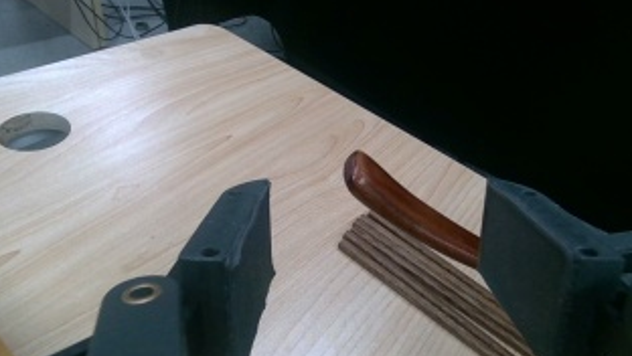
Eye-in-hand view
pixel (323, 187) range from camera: 355 millimeters
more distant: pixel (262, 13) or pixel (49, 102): pixel (262, 13)
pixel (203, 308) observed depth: 75 millimeters
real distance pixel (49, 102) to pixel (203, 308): 374 millimeters
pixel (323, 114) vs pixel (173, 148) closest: pixel (173, 148)
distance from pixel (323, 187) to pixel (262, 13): 1338 millimeters
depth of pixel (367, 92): 1337 millimeters
